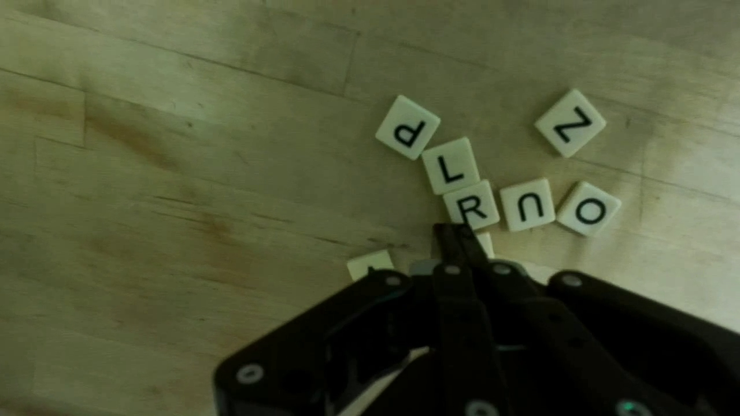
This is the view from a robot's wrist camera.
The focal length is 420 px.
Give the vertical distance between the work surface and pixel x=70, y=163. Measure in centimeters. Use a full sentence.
Pixel x=70, y=163 is 0.0cm above the work surface.
